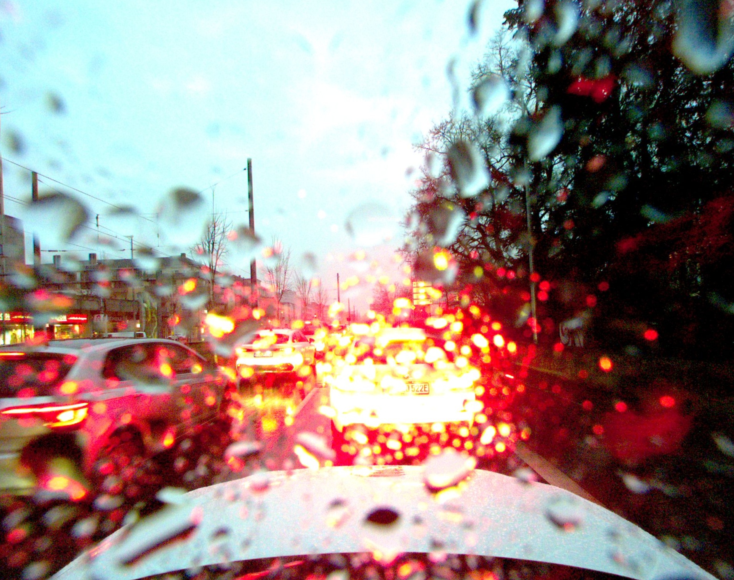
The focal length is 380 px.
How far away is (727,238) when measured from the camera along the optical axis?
608cm

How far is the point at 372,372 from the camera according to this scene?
4.26m

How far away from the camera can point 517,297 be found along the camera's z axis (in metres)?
15.8

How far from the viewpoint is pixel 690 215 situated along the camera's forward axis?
6.46 metres

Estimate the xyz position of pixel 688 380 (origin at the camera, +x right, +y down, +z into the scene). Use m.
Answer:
(4.68, 1.30, 5.41)

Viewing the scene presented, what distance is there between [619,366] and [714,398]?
6.35 ft

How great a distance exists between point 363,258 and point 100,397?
1313 inches

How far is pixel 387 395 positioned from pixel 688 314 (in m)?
6.20

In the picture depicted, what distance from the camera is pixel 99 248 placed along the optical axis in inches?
969

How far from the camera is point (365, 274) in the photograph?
3636 centimetres

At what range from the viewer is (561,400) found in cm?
713

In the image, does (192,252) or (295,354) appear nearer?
(295,354)

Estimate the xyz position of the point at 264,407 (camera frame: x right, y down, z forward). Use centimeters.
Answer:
(-285, 322, 1030)

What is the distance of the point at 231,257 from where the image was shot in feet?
47.3

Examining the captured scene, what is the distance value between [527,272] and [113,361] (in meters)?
14.1

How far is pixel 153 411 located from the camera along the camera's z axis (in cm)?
375

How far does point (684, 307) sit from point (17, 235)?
84.5 meters

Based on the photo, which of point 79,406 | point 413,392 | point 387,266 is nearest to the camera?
point 79,406

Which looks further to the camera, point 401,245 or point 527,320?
point 401,245

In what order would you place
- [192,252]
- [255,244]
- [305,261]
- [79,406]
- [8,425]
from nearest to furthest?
[8,425] → [79,406] → [192,252] → [255,244] → [305,261]

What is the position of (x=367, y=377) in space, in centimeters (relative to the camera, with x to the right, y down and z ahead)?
(0, 100, 428)

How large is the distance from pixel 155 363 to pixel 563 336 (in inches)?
420

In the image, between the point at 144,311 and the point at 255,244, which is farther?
the point at 144,311
